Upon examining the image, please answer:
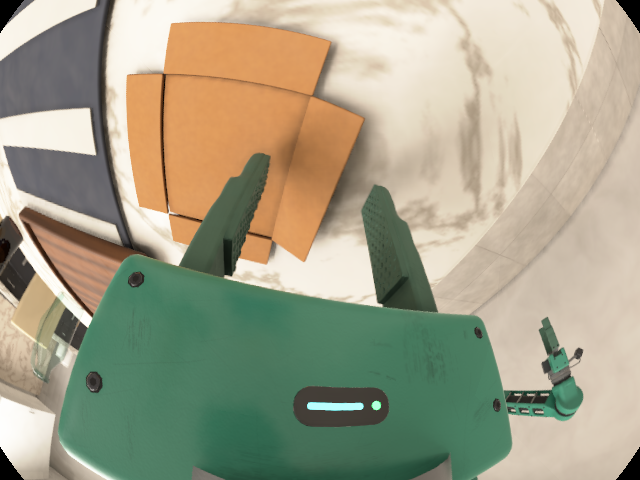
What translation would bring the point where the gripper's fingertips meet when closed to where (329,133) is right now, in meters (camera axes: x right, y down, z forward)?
(0.006, -0.021, -0.020)

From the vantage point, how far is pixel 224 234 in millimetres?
73

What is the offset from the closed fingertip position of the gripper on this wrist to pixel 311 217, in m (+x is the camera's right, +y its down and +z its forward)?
(-0.005, 0.023, 0.017)

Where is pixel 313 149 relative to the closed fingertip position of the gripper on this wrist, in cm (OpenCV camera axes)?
(-0.4, -1.6, -1.0)

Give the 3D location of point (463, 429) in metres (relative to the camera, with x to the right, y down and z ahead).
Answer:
(0.034, 0.045, 0.033)

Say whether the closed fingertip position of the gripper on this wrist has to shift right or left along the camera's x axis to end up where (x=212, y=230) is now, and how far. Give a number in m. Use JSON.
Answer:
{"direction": "left", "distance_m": 0.035}

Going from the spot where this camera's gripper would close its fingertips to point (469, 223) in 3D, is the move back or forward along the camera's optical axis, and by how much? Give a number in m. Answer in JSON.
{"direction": "forward", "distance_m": 0.043}

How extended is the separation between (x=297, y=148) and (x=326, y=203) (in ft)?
0.131

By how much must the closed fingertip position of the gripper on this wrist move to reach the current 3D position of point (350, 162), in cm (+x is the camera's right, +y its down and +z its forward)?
(2.1, -1.4, 1.0)

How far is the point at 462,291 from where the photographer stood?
1.658 meters

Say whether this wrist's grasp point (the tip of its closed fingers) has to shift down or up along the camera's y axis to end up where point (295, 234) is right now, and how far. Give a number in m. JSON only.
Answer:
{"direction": "down", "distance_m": 0.035}

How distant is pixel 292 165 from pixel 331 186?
0.030 m

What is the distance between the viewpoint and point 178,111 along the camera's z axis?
0.116m

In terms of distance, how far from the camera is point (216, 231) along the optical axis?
0.233 ft

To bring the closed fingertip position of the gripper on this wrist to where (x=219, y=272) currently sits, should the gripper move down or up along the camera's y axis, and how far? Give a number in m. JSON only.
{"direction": "down", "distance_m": 0.050}

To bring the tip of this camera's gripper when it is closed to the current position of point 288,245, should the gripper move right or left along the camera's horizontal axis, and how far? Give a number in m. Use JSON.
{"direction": "left", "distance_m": 0.025}

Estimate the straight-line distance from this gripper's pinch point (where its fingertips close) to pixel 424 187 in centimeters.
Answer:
8.3

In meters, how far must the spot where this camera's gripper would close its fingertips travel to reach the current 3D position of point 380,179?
0.048

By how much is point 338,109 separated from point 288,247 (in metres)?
0.113

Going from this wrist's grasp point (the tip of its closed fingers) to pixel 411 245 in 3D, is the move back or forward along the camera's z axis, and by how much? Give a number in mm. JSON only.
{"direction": "back", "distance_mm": 42}
